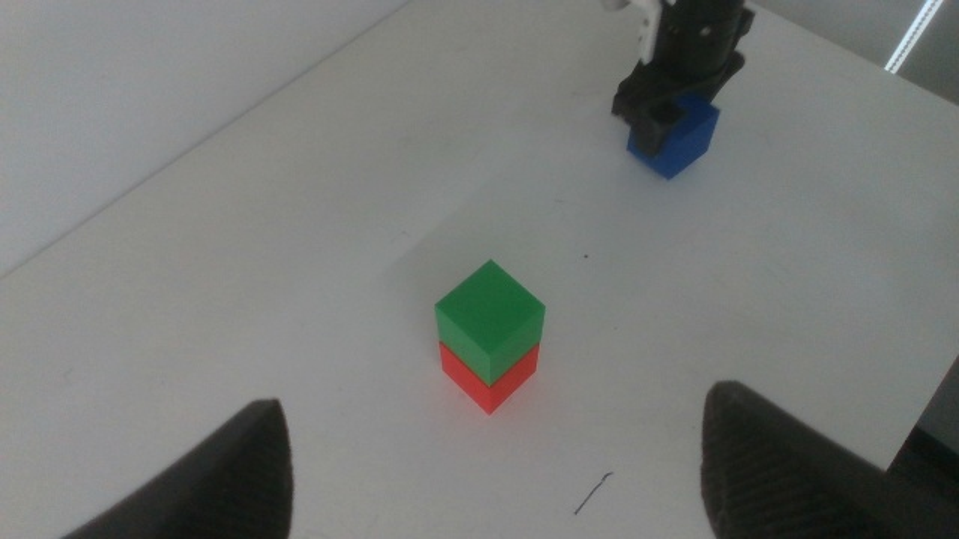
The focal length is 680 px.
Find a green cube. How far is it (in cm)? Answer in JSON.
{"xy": [490, 313], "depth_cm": 41.0}
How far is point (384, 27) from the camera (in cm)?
73.3
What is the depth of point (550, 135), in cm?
64.5
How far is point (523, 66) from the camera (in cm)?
69.7
